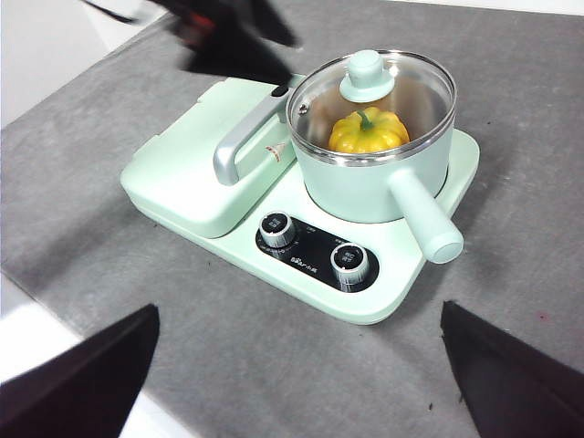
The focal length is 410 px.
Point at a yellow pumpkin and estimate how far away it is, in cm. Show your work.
Pixel: (369, 131)
Opposite edges: (330, 137), (403, 124)
Span in the image = sqrt((403 - 330)^2 + (137 - 124)^2) = 74 px
Physical span ≈ 7.5 cm
Distance from the camera = focal length * physical span / span in the image = 410 * 7.5 / 74 = 41.6 cm
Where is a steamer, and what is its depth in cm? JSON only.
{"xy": [365, 187], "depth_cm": 36.6}
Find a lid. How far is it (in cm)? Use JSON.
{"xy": [369, 75], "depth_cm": 34.8}
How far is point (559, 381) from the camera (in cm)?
7.8
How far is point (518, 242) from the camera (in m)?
0.423
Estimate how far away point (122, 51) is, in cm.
89.1
